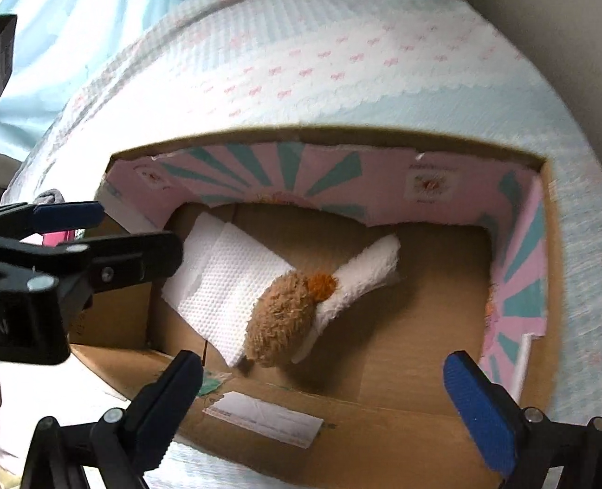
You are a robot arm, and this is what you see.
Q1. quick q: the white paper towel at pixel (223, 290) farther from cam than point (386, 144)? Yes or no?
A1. yes

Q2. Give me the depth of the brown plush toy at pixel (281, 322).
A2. 17.6 centimeters

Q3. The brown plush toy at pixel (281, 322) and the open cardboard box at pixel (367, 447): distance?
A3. 9.3 centimeters

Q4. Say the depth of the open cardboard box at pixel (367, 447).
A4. 11.7 centimeters

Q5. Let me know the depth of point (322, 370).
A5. 19.5 centimeters

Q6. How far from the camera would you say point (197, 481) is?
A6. 20.3 centimeters

